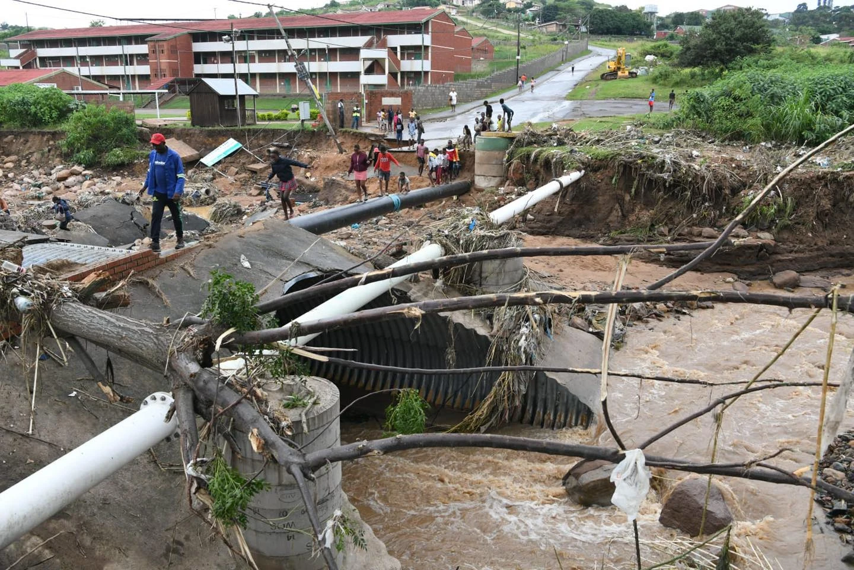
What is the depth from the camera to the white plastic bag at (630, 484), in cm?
291.0
